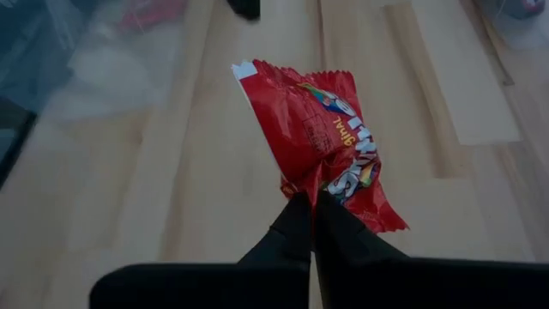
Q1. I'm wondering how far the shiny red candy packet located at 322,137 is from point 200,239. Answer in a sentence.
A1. It comes to 15.6 cm.

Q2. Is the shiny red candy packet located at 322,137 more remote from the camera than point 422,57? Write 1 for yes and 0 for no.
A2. 0

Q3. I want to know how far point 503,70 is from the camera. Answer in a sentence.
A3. Its depth is about 22.9 cm.

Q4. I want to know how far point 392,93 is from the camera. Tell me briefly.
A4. About 24.1 cm from the camera.

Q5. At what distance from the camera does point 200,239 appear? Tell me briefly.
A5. Roughly 21.5 cm.

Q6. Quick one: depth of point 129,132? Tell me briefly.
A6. Roughly 28.6 cm from the viewpoint.

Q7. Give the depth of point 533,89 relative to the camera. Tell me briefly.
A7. About 21.6 cm from the camera.

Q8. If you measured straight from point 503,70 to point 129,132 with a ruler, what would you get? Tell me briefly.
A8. 34.7 cm

